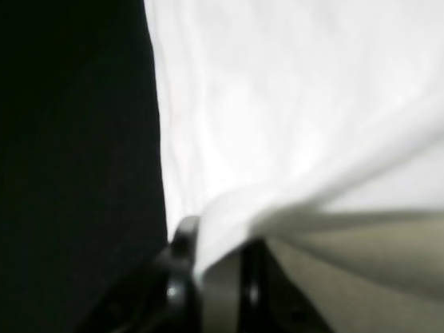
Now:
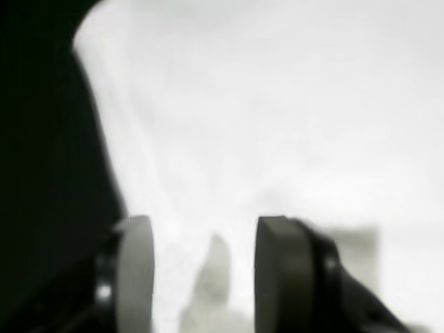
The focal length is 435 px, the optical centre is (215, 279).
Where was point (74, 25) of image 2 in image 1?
out of view
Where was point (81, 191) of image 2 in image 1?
[101, 38]
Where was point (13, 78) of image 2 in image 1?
out of view
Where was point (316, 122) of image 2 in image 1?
out of view
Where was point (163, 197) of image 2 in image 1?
[192, 32]
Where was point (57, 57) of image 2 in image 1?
out of view
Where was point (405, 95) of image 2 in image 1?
out of view
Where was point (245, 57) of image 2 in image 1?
out of view
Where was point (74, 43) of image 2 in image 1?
out of view
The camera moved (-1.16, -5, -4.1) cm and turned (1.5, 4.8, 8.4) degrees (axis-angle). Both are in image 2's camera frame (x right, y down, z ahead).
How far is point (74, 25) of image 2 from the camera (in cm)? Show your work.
Same point in image 1: out of view, so can't triangulate
Depth ≈ 25.2 cm
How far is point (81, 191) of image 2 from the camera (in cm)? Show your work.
Same point in image 1: (101, 38)
Lens distortion: small
With the camera's turn undone = (101, 38) rotated by (-1.5, -4.8, -8.4) degrees = (29, 68)
Disparity in y = 68 - 191 = -123 px
Pixels from centre = 68 - 279 = -211 px
Depth = (focal length × move down - pixels from centre × move ahead) / disparity = (435 × (-5) - (-211) × (-4.1)) / (-123) = (-2175 - 865.1) / (-123) = -3040.1 / (-123) = 24.7 cm
